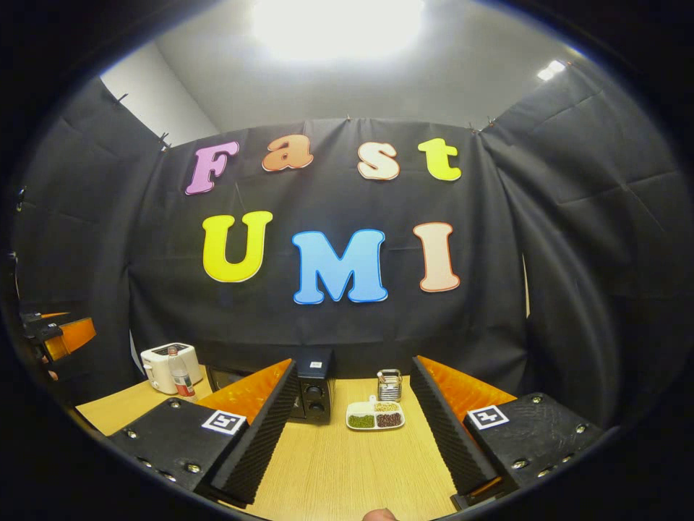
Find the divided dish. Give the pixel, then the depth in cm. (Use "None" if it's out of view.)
(x=376, y=417), 49.5 cm
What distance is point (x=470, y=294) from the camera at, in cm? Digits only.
82.2
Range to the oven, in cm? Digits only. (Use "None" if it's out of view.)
46.1
